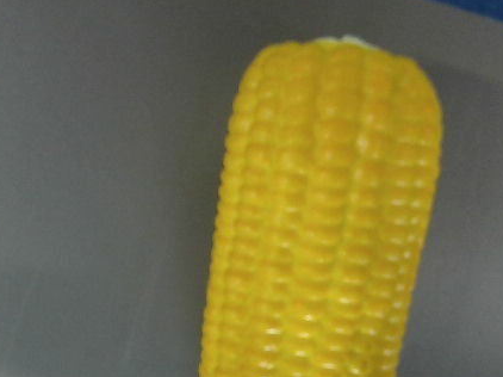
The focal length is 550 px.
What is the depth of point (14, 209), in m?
0.167
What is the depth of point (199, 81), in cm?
16.0
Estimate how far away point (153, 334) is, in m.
0.172
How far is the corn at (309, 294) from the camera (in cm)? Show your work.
True size ≈ 4.6 cm
Edges: (209, 281), (409, 307)
Size in the image = √((409 - 209)² + (307 - 281)²) = 202 px
Distance = focal length × true size / size in the image = 550 × 4.6 / 202 = 12.5 cm
